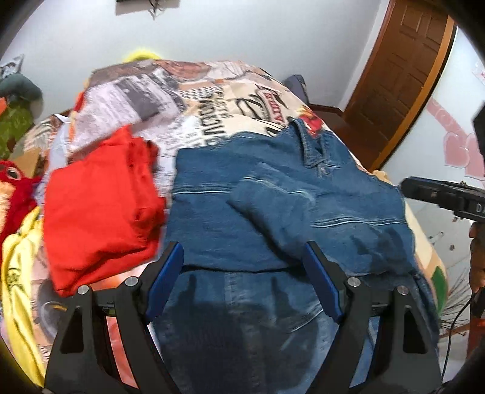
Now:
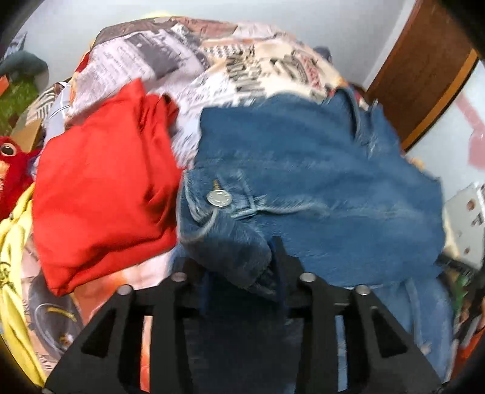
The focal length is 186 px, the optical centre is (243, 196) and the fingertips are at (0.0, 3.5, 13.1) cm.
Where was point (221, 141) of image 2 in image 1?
[192, 175]
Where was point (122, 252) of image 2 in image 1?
[117, 259]
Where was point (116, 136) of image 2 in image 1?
[111, 172]
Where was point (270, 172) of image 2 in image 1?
[230, 197]
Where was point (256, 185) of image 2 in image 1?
[218, 208]
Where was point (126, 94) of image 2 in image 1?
[118, 139]
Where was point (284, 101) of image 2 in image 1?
[242, 140]
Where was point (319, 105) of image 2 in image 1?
[274, 138]
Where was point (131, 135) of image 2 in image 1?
[123, 171]
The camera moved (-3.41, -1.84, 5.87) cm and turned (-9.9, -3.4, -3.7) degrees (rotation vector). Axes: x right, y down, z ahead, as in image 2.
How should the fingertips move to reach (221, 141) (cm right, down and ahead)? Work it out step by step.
Same point in image 1: (192, 175)
Lens distortion: too large to triangulate
Depth by eye ≈ 18.9 cm
Right of the camera ≈ -2.3 cm
Down from the camera ≈ -5.8 cm
From the fingertips = (right, down, depth) - fingertips = (-2.3, -5.8, 18.9) - (0.0, 3.5, 13.1) = (-2.3, -9.3, 5.8) cm
Is that point where the fingertips would close? no
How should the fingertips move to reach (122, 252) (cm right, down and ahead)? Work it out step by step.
Same point in image 1: (117, 259)
Lens distortion: too large to triangulate
Depth by eye ≈ 16.0 cm
Right of the camera ≈ -12.8 cm
Down from the camera ≈ 5.9 cm
From the fingertips = (right, down, depth) - fingertips = (-12.8, 5.9, 16.0) - (0.0, 3.5, 13.1) = (-12.8, 2.4, 2.9) cm
Is that point where the fingertips would close? no
